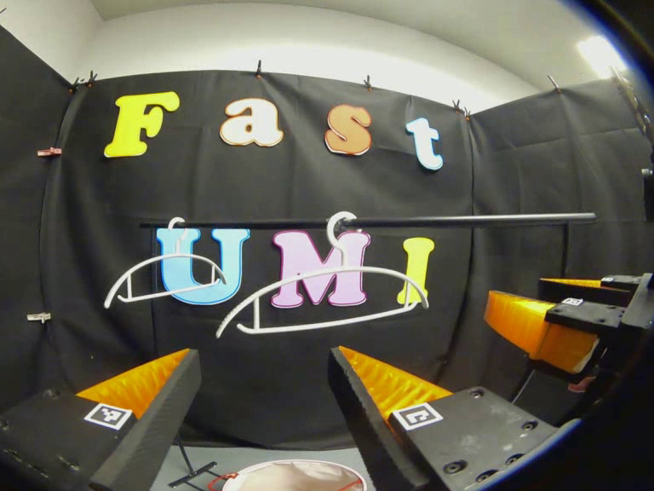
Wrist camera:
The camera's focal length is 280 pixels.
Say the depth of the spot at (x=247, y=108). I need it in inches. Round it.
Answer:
37 inches.
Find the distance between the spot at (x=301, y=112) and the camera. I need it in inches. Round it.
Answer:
39 inches.
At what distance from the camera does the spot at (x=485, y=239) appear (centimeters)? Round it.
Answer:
117 centimeters.
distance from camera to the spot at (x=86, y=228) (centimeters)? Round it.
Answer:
71 centimeters.
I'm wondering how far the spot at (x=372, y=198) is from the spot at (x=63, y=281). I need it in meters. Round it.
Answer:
1.29 meters.
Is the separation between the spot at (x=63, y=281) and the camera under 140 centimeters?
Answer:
Yep.
